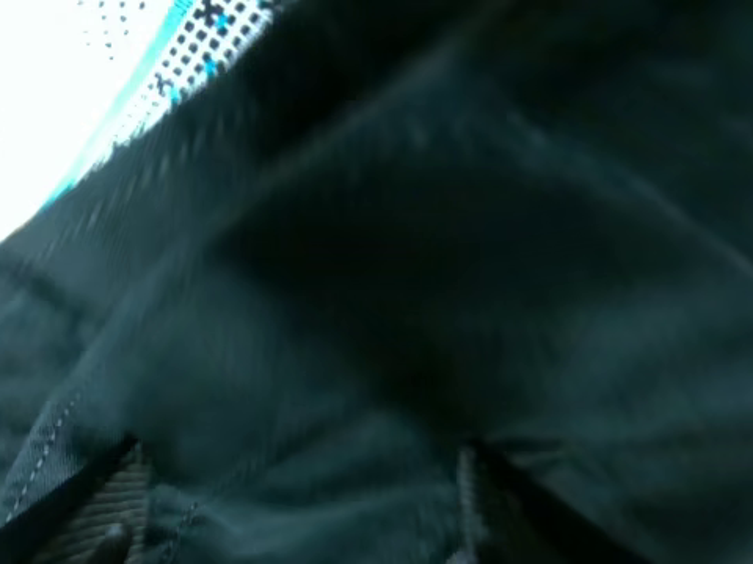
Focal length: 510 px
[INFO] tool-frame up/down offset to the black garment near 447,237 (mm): 44 up
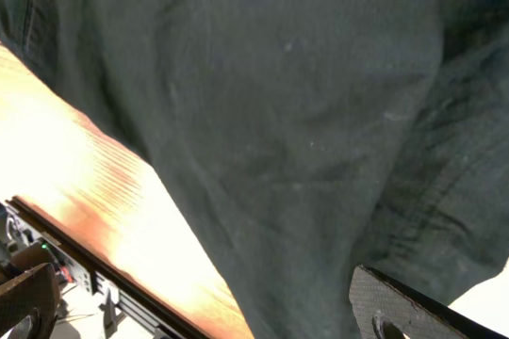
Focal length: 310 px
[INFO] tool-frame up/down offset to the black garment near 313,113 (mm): 26 up
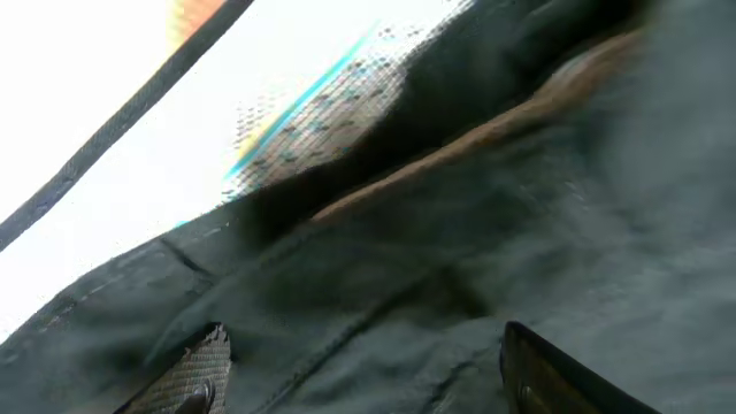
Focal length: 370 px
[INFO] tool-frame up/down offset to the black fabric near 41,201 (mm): 40 up
